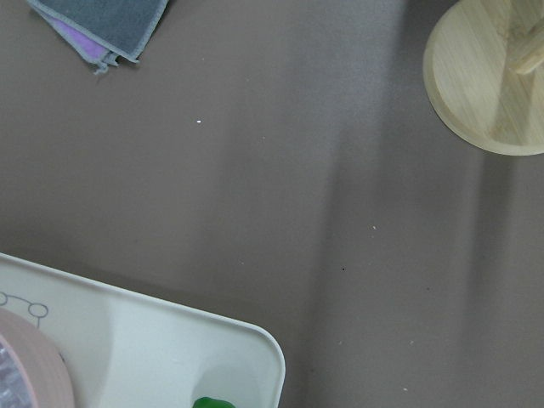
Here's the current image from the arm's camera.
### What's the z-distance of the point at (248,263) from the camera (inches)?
approx. 13.4 inches

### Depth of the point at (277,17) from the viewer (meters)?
approx. 0.364 meters

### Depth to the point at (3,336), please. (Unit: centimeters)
approx. 25.5 centimeters

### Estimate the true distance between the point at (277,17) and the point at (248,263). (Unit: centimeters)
approx. 22.8 centimeters

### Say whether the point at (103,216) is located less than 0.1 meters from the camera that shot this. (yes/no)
no

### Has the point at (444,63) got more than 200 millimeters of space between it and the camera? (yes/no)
yes

